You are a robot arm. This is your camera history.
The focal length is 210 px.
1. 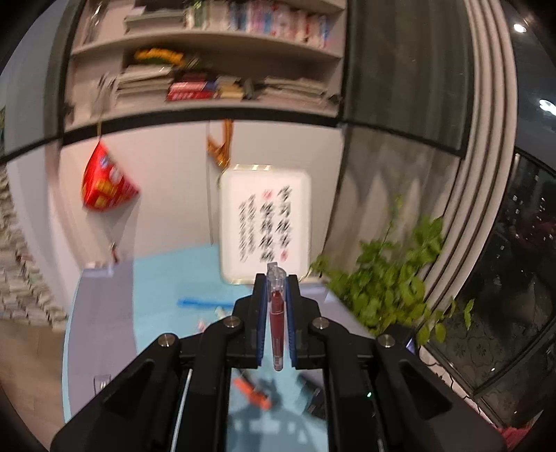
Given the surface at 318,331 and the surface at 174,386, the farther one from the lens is the surface at 318,331.
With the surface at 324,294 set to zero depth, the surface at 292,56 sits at 26.8 cm.
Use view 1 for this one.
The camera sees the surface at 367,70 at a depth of 60.6 cm.
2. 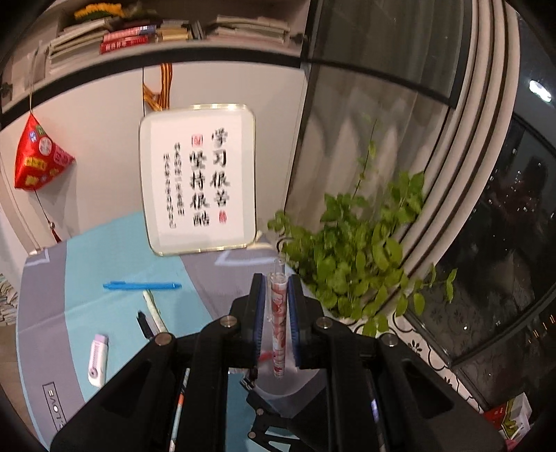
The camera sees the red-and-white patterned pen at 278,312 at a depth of 11.0 cm.
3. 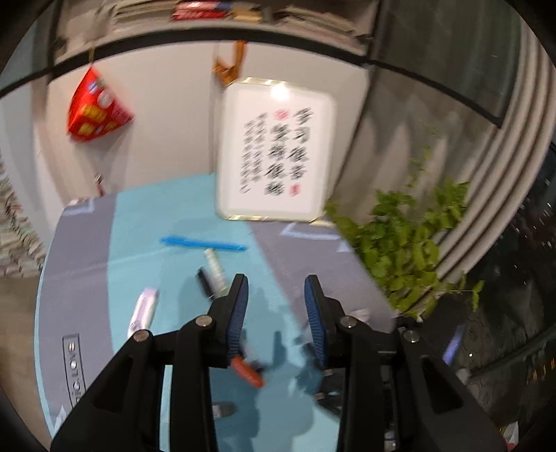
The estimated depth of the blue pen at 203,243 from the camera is 31.5 cm.
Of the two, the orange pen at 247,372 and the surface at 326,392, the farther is the orange pen at 247,372.
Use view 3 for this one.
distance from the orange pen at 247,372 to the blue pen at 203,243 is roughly 19.9 cm
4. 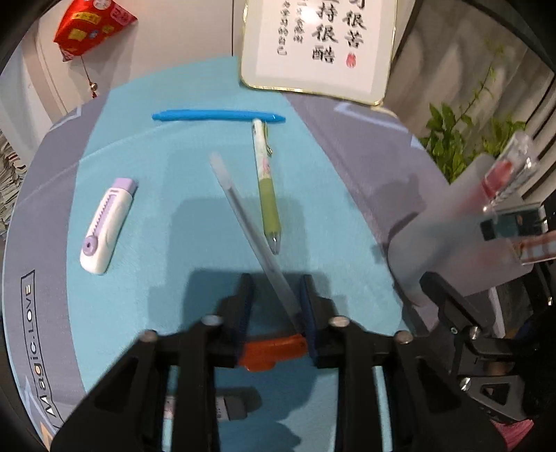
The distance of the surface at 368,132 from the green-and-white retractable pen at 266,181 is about 14.2 cm.
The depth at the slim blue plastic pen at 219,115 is 18.5 cm.
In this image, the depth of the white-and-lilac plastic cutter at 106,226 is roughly 11.5 cm.
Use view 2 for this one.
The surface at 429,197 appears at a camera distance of 48.4 cm.
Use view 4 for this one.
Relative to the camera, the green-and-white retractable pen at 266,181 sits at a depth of 15.5 cm.
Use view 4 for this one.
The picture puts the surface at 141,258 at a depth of 12.4 cm.
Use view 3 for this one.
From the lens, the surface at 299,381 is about 20.4 cm away.
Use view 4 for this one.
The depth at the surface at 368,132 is 20.8 cm.
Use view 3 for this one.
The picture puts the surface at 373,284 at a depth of 32.0 cm.
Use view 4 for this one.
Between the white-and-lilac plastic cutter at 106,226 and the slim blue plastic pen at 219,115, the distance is 14.5 cm.
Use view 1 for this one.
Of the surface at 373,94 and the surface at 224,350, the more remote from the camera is the surface at 373,94.
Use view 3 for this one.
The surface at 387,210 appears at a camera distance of 49.9 cm.
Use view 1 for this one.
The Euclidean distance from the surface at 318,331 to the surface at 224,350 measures 3.5 cm.
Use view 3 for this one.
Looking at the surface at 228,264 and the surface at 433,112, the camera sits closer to the surface at 228,264.
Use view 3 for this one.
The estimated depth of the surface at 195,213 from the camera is 36.7 cm.
